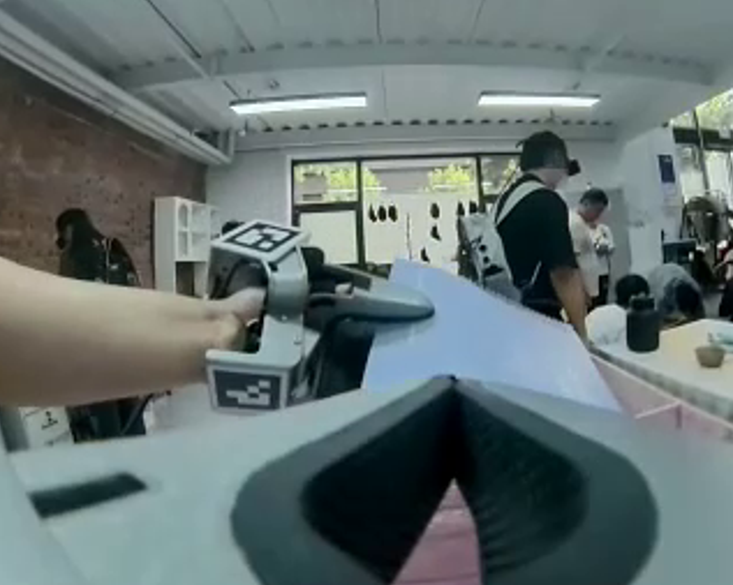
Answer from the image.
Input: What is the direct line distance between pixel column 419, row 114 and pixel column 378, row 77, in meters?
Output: around 1.032m
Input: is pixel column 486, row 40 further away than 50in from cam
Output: yep
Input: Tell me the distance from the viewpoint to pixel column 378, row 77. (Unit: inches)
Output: around 114.2in
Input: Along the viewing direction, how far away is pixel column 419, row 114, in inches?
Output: around 148.6in
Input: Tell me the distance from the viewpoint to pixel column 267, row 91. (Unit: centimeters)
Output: around 318.7cm
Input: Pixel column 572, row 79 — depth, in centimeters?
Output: around 264.9cm
